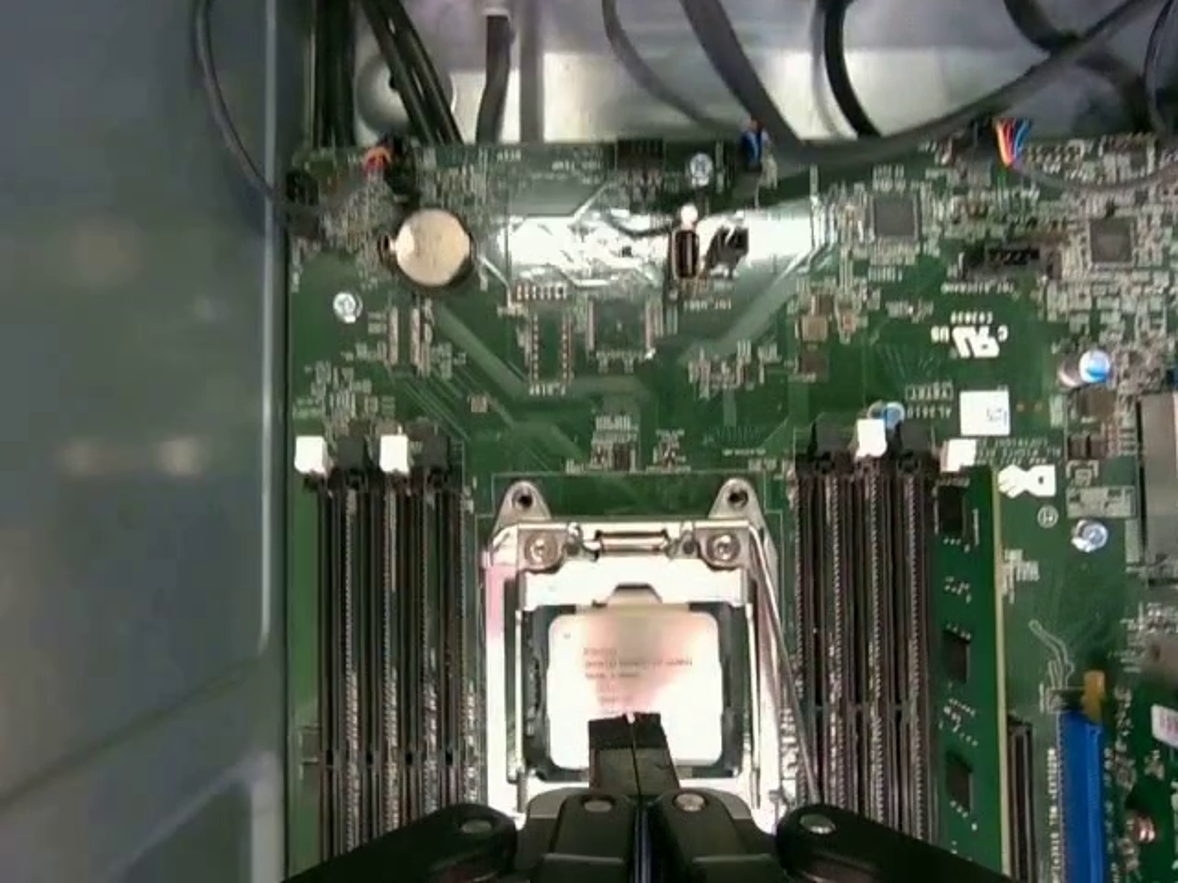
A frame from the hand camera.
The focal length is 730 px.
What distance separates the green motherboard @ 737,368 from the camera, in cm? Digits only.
19.3
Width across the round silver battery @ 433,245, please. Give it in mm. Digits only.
20
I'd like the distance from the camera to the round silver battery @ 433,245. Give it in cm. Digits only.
18.9
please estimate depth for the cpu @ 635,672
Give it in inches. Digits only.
7.1
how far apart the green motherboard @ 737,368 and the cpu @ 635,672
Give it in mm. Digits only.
82
